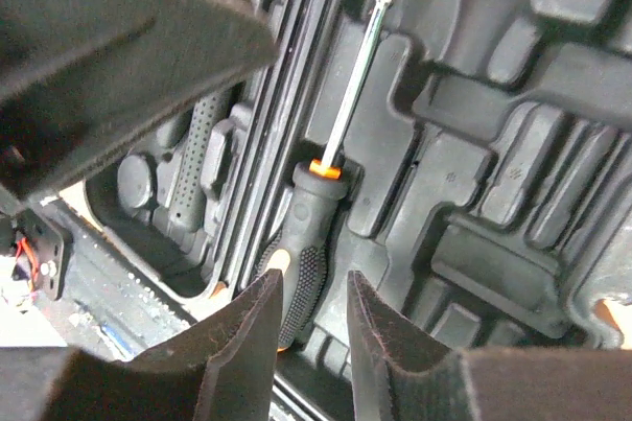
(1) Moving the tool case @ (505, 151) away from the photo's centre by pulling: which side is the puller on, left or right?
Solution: Right
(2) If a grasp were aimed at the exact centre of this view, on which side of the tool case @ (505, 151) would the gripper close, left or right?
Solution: Left
